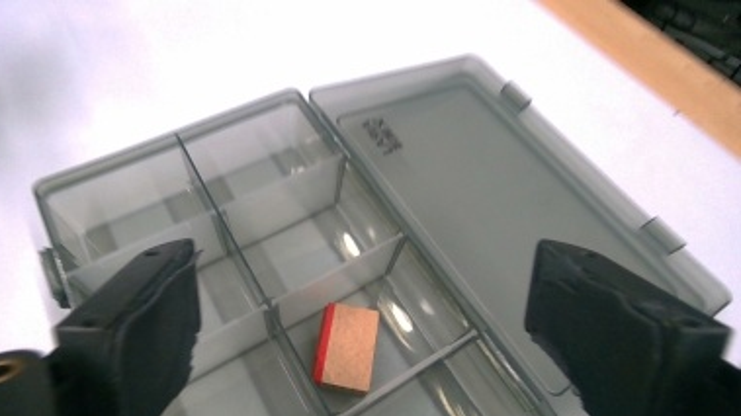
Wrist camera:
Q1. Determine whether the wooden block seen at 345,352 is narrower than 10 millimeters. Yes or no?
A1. no

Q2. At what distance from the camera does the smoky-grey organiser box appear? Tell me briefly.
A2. Somewhere near 191 millimeters.

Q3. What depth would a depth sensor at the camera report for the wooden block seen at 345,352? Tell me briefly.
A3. Roughly 179 millimeters.

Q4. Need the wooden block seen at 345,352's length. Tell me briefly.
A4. 35 millimeters end to end.

